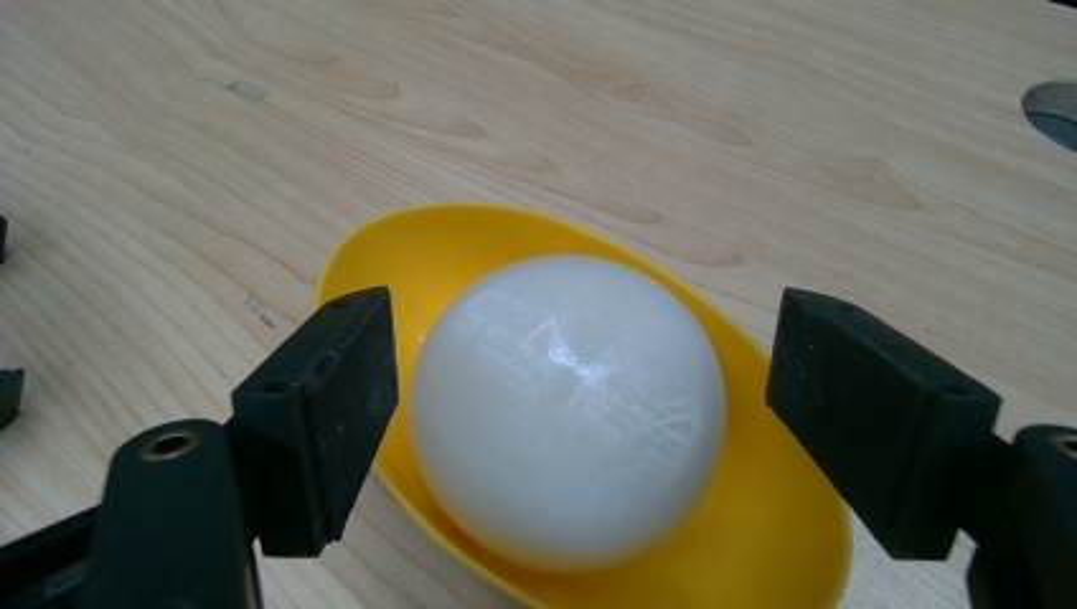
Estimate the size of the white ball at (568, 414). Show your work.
Actual size ≈ 6.3 cm
Opposite edges: (568, 257), (568, 569)
Size in the image = 569 - 257 = 312 px
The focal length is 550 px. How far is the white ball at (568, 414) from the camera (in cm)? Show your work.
Distance from the camera = focal length × actual size / size in the image = 550 × 6.3 / 312 = 11.1 cm
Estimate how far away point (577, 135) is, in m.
0.234
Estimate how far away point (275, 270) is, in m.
0.201
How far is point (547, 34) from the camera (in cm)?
27.2
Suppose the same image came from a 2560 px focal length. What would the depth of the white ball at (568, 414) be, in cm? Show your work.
Distance from the camera = focal length × actual size / size in the image = 2560 × 6.3 / 312 = 51.7 cm
